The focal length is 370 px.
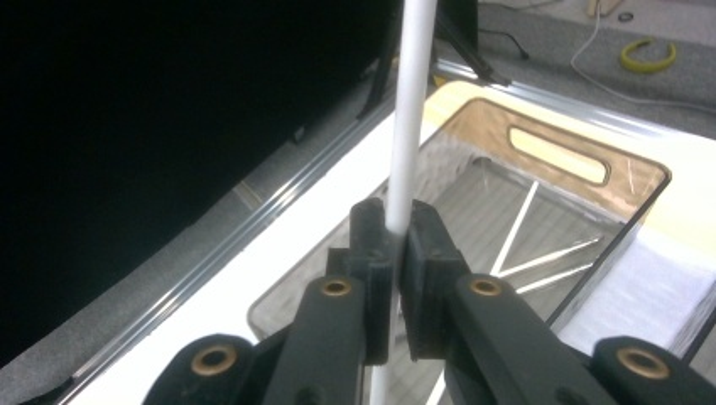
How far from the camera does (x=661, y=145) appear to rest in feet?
1.060

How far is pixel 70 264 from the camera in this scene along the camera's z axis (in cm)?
107.6

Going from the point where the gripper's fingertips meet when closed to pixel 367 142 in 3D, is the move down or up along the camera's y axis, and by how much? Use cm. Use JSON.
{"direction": "up", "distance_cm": 7.8}

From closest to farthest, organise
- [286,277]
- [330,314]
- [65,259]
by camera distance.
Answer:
[330,314], [286,277], [65,259]

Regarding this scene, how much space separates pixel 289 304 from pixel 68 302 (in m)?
1.227

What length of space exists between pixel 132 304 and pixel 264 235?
3.690ft

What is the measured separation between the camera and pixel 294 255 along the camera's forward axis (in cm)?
37.5

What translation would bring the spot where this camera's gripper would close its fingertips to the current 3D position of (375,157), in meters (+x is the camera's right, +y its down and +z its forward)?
(0.012, -0.058, 0.307)

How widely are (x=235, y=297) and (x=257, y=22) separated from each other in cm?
94.4

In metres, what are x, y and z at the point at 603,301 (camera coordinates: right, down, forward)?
(0.179, 0.072, 0.266)

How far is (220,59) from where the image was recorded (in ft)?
3.427

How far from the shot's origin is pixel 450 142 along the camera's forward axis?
0.329m

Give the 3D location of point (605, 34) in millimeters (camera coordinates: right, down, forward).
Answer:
(931, -634, 1369)

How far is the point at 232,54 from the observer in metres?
1.060

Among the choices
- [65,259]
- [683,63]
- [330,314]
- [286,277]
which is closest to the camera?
[330,314]

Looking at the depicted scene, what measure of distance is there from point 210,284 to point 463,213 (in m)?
0.270

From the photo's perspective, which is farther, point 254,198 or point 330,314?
point 254,198

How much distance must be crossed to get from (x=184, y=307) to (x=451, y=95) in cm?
39.7

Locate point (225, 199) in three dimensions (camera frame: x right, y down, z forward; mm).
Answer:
(-504, -11, 1400)

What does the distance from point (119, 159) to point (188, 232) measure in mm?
428

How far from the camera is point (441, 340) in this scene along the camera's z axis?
3.02 inches

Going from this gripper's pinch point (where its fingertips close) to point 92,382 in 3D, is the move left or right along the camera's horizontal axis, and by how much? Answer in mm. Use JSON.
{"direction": "left", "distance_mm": 279}

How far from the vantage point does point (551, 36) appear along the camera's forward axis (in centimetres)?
146.1

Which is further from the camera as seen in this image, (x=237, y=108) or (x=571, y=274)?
(x=237, y=108)

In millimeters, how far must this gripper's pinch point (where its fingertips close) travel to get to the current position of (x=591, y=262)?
243

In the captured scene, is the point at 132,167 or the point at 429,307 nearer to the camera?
the point at 429,307

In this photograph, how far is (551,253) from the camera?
0.294 meters
